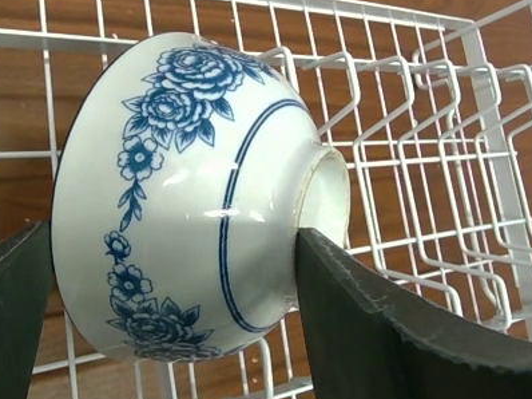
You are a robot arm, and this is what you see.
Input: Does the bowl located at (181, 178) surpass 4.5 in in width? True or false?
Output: False
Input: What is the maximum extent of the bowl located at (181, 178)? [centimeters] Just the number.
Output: 9.5
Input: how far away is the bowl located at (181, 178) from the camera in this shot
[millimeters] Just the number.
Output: 135
